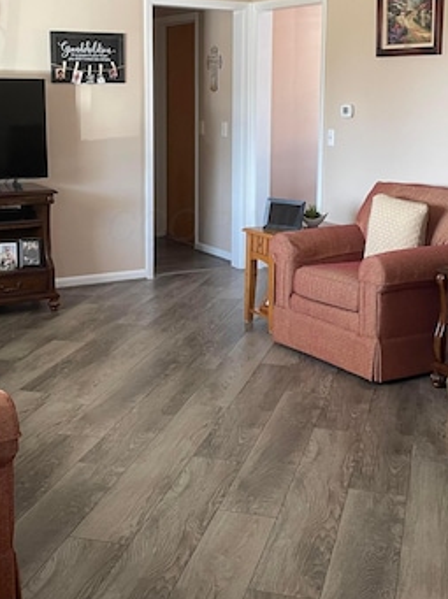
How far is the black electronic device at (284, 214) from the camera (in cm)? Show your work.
Endpoints: (266, 214), (304, 214)
True size: about 22.8 cm
Apparent size = 304 - 266 = 38 px
Focal length: about 820 px
Depth = focal length * true size / apparent size = 820 * 22.8 / 38 = 492.0 cm
